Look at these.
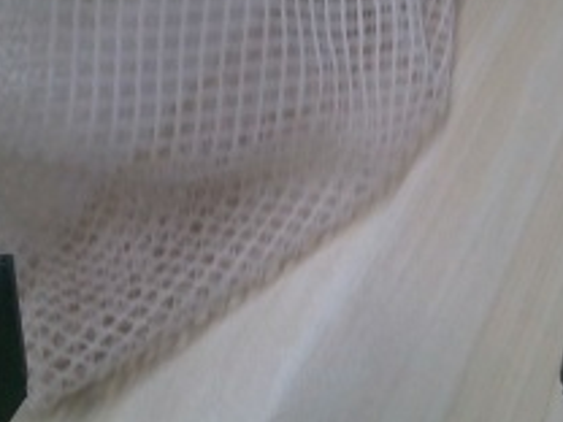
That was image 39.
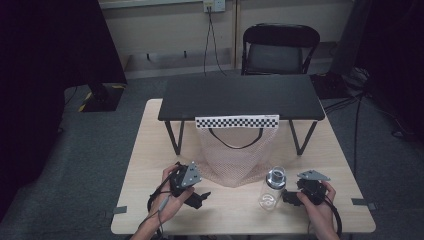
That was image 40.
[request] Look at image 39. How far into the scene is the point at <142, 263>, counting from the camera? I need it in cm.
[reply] about 18cm
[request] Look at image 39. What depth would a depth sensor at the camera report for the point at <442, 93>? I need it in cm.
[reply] about 21cm
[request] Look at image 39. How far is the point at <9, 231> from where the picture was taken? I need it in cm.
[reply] about 18cm
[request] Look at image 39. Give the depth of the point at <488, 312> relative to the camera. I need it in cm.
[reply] about 17cm
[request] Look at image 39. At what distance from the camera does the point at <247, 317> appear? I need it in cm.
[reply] about 18cm
